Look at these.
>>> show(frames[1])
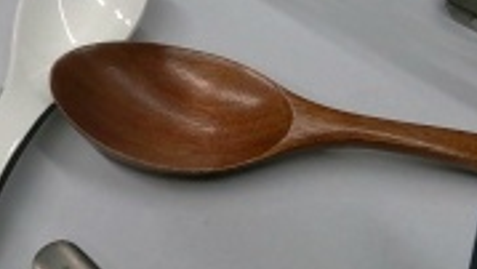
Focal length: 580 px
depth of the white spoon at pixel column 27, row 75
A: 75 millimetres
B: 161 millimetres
B: 161 millimetres
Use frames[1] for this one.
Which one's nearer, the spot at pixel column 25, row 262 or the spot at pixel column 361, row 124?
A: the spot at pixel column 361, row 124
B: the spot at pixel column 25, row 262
B: the spot at pixel column 25, row 262
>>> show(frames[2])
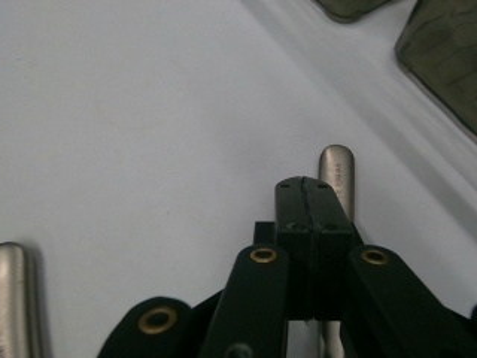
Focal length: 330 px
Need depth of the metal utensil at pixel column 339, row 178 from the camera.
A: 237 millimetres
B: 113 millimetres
B: 113 millimetres
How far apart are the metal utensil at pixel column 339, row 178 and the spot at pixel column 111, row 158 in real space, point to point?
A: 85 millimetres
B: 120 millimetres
A: 85 millimetres
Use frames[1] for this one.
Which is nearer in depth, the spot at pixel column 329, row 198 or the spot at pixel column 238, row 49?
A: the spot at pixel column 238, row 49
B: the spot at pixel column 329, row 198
B: the spot at pixel column 329, row 198
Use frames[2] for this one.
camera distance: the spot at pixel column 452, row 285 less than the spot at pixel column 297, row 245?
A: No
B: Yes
A: No
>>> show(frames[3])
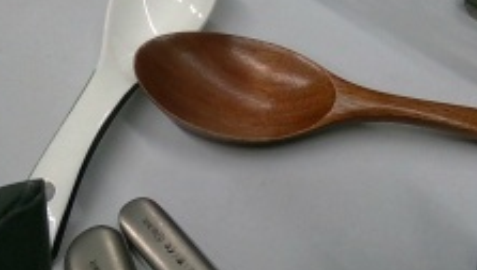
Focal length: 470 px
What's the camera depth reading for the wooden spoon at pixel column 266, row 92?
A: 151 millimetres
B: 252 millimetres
A: 151 millimetres
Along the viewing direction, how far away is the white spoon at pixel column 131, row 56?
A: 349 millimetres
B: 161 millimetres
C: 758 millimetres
B: 161 millimetres
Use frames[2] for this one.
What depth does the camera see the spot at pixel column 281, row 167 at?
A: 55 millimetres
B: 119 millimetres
B: 119 millimetres
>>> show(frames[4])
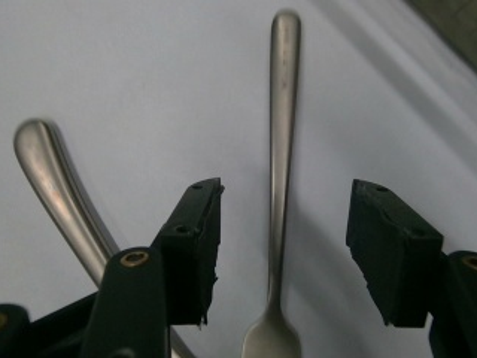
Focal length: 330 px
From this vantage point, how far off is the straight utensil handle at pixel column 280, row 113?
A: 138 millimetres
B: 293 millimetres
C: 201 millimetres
A: 138 millimetres
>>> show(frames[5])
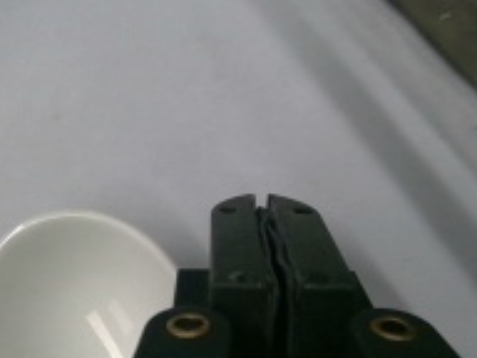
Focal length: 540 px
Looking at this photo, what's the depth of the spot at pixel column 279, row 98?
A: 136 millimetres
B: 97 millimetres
A: 136 millimetres
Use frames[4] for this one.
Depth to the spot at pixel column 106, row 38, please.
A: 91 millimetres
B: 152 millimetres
B: 152 millimetres
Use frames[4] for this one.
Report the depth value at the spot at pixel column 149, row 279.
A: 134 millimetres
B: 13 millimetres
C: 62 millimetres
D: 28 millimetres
C: 62 millimetres
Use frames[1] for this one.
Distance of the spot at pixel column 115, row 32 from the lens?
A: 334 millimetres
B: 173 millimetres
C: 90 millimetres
B: 173 millimetres
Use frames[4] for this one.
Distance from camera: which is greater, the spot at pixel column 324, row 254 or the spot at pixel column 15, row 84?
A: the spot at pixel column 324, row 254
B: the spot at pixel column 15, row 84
B: the spot at pixel column 15, row 84
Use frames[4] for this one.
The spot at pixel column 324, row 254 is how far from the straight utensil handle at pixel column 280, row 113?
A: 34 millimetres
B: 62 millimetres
B: 62 millimetres
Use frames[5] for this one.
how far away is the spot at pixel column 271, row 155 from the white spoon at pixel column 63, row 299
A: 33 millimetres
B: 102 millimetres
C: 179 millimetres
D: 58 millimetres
D: 58 millimetres
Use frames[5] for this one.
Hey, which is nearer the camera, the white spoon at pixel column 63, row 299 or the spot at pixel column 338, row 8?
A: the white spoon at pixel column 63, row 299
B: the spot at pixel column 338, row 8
A: the white spoon at pixel column 63, row 299
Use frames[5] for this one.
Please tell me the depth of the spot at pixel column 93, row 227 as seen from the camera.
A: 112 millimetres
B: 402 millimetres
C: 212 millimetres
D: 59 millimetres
A: 112 millimetres
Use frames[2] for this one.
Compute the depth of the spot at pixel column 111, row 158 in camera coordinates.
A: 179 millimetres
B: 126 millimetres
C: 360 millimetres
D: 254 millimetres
B: 126 millimetres
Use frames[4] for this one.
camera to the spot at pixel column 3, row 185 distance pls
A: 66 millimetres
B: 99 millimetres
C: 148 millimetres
C: 148 millimetres
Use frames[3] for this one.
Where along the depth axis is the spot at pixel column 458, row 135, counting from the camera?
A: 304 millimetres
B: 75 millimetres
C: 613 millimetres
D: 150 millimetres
D: 150 millimetres
